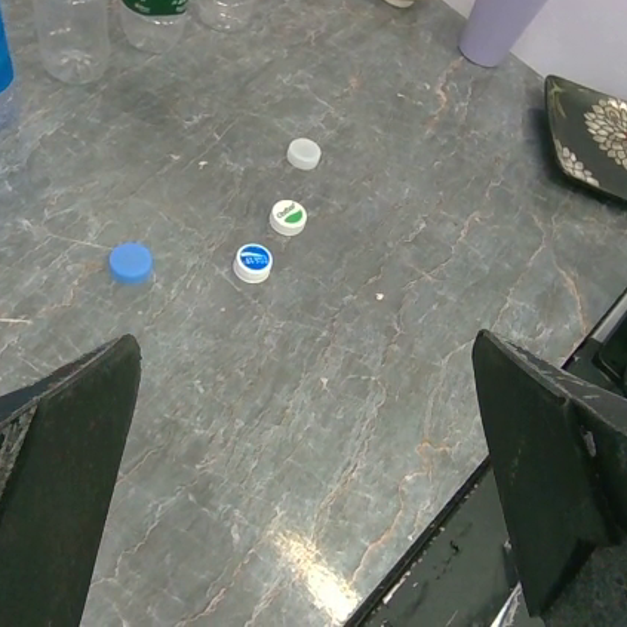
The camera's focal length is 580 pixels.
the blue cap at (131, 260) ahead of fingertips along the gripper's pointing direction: 21 centimeters
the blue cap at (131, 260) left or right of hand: left
